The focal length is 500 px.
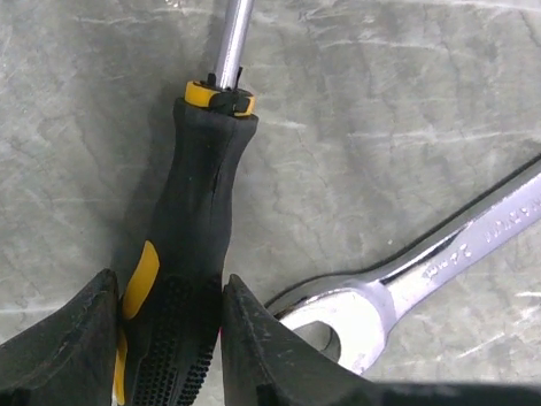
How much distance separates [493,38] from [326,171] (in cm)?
5.8

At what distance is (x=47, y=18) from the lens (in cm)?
11.3

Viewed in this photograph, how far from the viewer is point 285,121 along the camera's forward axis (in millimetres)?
143

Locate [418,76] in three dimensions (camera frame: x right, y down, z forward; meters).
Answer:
(0.041, -0.035, 0.149)

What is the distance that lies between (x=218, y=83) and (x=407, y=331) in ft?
0.41

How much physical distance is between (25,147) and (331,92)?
0.09 meters

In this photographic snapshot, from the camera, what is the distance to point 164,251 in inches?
5.05

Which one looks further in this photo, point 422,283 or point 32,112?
point 422,283

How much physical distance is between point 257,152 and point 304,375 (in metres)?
0.08

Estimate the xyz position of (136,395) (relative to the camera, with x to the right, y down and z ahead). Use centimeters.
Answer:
(-3.8, 5.4, 13.3)

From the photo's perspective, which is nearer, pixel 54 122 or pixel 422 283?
pixel 54 122

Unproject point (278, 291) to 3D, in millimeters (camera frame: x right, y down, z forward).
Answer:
(2, 30, 170)

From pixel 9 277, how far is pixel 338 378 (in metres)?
0.11

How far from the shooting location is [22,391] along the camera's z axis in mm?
58

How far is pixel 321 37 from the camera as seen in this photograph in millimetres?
135

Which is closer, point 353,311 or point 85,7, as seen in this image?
point 85,7

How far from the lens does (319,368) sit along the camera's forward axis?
0.08 meters

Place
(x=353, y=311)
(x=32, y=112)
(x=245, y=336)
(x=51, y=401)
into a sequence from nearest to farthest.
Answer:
1. (x=51, y=401)
2. (x=245, y=336)
3. (x=32, y=112)
4. (x=353, y=311)

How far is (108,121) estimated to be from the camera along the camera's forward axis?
12.7cm

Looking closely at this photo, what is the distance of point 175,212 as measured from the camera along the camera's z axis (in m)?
0.13

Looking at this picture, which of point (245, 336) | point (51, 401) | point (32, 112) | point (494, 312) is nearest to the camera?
point (51, 401)

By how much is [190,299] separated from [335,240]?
0.187 ft

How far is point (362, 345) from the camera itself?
7.12 inches
